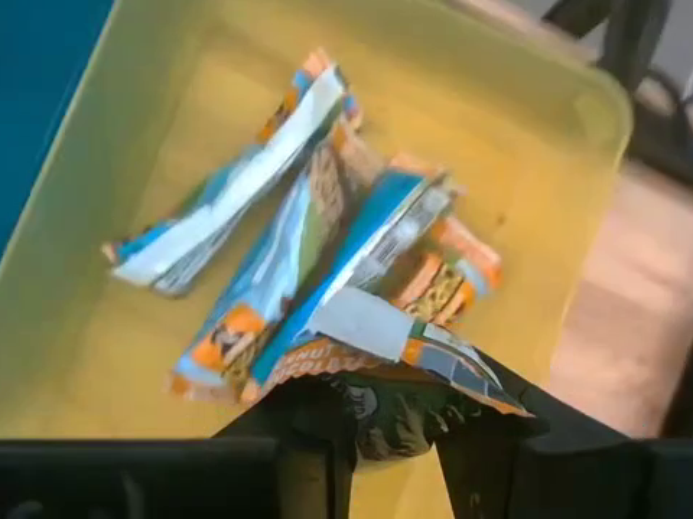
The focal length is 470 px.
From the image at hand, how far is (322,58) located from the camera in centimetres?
20.2

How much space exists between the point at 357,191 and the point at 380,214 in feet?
0.054

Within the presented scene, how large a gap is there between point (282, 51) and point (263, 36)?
0.037 ft

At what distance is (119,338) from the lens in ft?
0.689

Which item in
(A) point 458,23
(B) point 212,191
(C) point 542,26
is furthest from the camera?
(C) point 542,26

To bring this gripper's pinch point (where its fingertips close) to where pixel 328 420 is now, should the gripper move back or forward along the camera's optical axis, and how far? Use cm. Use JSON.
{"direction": "back", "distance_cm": 4.6}

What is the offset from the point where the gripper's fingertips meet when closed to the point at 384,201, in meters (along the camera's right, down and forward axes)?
(0.006, -0.044, 0.092)

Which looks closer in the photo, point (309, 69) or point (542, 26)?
point (309, 69)

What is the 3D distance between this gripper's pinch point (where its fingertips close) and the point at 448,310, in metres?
0.096

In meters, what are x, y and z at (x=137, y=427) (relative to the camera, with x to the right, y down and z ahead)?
(-0.094, 0.076, 0.209)

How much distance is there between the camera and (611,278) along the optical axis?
23.6 centimetres

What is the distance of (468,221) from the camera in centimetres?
22.7

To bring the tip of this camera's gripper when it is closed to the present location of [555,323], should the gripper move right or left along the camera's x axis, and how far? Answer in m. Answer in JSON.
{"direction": "right", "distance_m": 0.066}

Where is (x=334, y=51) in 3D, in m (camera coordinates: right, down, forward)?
(-0.006, -0.099, 0.223)

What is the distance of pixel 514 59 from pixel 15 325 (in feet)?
0.691

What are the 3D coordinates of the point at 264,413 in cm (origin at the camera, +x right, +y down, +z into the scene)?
(-1.1, 2.1, 6.5)

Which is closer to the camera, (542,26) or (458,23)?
(458,23)

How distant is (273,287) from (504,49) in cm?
12.8

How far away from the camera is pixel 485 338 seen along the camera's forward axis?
0.741 feet

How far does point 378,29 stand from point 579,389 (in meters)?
0.195

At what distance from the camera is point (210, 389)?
0.192 meters

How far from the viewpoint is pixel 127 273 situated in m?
0.192

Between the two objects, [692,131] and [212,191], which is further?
[692,131]

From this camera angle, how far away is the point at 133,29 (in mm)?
167

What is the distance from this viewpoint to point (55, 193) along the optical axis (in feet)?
0.527

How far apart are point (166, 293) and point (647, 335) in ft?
0.770

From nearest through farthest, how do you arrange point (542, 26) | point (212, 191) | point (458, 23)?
point (458, 23)
point (212, 191)
point (542, 26)
